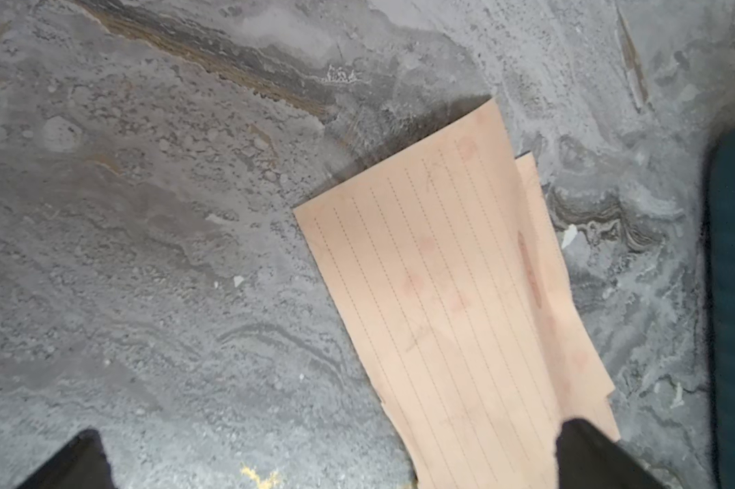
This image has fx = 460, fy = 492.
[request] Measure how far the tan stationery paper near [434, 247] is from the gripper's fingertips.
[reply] Roughly 0.103 metres.
